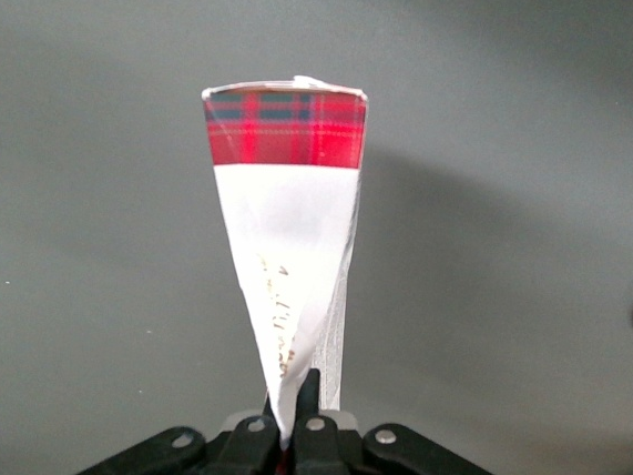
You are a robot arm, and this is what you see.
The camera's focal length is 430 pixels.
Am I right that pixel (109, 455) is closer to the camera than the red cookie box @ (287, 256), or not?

Nope

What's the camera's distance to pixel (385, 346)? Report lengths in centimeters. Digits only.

55.4

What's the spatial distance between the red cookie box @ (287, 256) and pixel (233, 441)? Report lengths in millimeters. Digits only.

51

